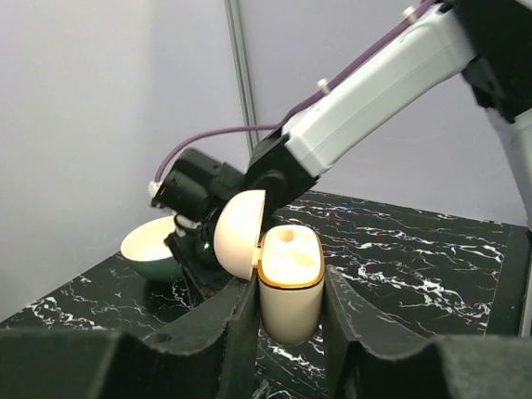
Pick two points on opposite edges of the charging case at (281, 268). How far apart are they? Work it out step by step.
True span ≈ 5.2 cm
Edges: (233, 198), (319, 323)
Apparent span = sqrt((319 - 233)^2 + (323 - 198)^2) = 152 px
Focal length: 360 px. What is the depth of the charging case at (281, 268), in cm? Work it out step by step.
Distance = focal length * true span / apparent span = 360 * 5.2 / 152 = 12.3 cm
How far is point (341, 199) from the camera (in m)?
0.886
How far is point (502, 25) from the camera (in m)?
0.284
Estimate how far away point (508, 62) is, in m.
0.298
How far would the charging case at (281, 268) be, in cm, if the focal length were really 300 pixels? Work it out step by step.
Distance = focal length * true span / apparent span = 300 * 5.2 / 152 = 10.3 cm
